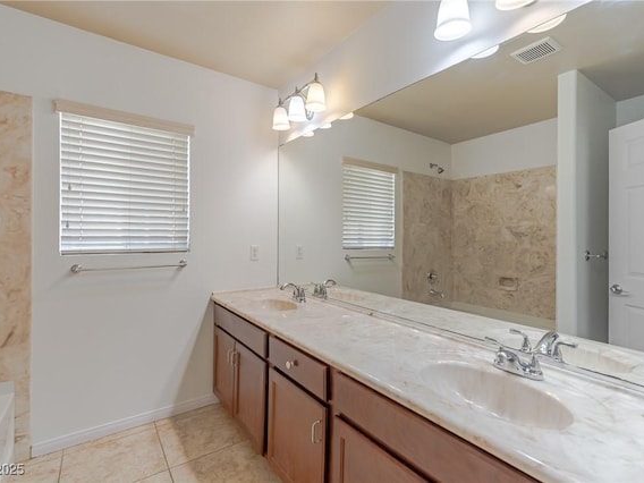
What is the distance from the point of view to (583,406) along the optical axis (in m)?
0.85

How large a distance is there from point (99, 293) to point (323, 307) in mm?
1385

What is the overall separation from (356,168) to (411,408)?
4.88ft

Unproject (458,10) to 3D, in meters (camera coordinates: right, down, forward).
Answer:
(0.53, -0.90, 1.27)

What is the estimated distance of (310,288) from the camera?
243 cm

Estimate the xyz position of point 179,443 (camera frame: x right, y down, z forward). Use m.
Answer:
(-0.86, 1.22, 1.96)

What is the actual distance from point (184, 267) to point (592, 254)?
2227mm

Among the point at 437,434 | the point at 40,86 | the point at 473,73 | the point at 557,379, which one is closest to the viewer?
the point at 437,434

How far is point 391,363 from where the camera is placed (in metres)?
1.14

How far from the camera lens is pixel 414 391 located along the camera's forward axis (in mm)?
927

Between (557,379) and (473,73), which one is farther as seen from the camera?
(473,73)

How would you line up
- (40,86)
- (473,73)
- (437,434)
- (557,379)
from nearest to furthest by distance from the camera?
1. (437,434)
2. (557,379)
3. (473,73)
4. (40,86)

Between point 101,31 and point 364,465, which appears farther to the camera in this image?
point 101,31

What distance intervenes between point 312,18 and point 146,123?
1233mm

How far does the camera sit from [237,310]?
6.47ft

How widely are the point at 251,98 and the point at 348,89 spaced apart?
0.93 meters

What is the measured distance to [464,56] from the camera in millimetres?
1397

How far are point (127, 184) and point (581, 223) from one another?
2369mm

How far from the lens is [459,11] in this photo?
1.27 meters

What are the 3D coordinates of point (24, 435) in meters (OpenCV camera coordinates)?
(-1.64, 1.07, 1.80)

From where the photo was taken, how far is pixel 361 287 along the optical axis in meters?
2.04

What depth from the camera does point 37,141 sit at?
183cm
